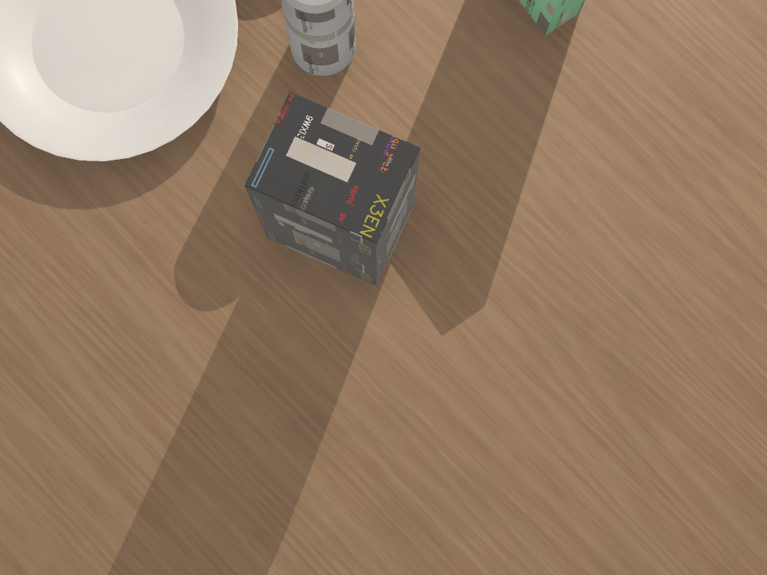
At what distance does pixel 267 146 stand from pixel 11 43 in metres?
0.302

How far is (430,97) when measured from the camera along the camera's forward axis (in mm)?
940

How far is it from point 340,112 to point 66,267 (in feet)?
0.827

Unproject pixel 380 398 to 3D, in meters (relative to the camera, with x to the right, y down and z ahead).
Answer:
(-0.002, 0.086, 0.897)

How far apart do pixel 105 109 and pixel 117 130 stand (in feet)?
0.082

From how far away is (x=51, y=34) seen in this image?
94.3 cm

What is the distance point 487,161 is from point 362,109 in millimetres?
110

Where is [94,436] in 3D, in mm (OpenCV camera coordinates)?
(-223, 115, 891)

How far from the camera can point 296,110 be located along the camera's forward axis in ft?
2.521

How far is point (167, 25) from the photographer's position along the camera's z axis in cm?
94.5

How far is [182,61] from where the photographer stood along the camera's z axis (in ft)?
3.079

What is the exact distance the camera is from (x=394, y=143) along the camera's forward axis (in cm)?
76.5

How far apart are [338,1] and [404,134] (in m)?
0.152

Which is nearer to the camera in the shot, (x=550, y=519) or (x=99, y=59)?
(x=550, y=519)

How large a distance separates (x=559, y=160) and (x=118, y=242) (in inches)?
14.16

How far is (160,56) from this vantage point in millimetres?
940

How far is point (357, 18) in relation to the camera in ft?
3.120

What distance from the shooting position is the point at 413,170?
786 mm

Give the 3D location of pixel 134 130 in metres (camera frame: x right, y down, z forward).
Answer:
(-0.199, -0.125, 0.920)
